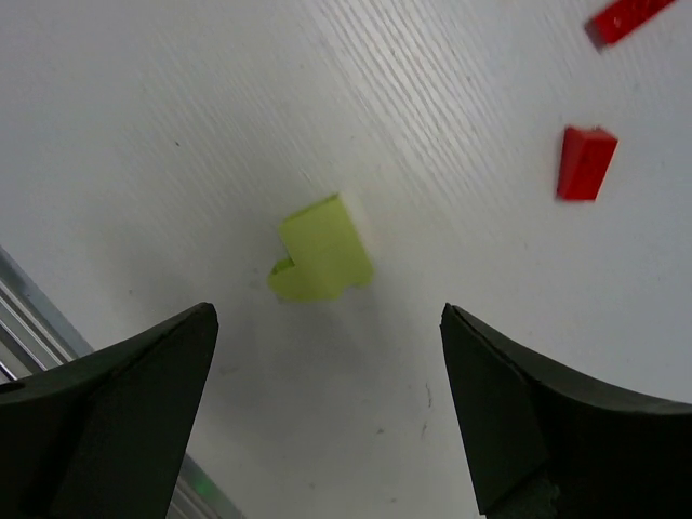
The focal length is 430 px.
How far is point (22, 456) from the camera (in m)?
0.060
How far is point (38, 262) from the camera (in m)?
0.225
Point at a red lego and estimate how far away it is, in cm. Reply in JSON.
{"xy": [587, 148], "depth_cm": 19.5}
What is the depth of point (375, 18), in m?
0.195
